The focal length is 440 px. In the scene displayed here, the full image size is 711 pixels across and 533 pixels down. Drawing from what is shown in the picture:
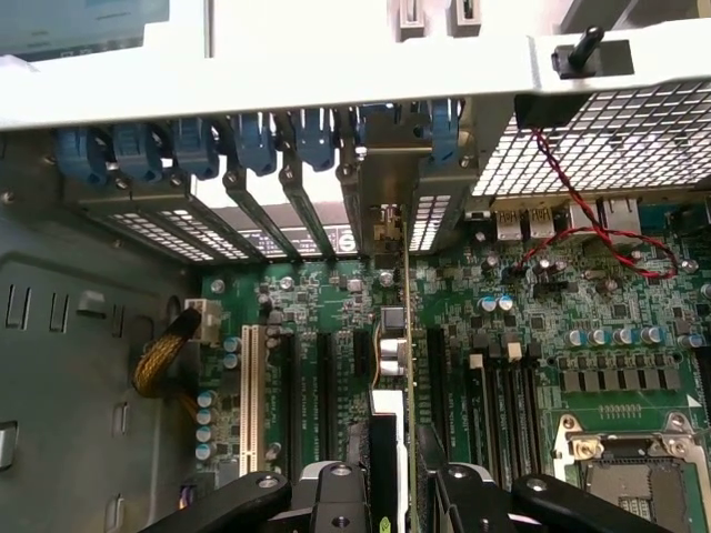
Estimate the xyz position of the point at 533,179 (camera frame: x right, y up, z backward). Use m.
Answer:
(0.084, 0.043, -0.204)

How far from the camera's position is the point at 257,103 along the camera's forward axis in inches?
4.50

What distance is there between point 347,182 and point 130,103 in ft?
0.225

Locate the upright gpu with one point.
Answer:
(397, 345)

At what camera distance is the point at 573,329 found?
0.238m

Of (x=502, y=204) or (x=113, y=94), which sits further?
(x=502, y=204)

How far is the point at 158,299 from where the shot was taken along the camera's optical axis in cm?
22.6

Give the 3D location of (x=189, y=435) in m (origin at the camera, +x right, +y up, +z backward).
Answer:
(-0.092, -0.092, -0.242)

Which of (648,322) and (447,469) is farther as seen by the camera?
(648,322)

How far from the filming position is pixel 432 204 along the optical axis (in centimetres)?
17.2

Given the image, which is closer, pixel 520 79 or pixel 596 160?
pixel 520 79

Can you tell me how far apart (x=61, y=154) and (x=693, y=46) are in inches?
7.35

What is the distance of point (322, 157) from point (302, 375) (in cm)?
14.1

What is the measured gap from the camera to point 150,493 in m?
0.210

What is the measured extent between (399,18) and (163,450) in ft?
0.951

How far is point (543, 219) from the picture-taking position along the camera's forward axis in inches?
9.38

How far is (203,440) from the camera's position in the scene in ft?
0.772

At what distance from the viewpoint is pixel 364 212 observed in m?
0.179
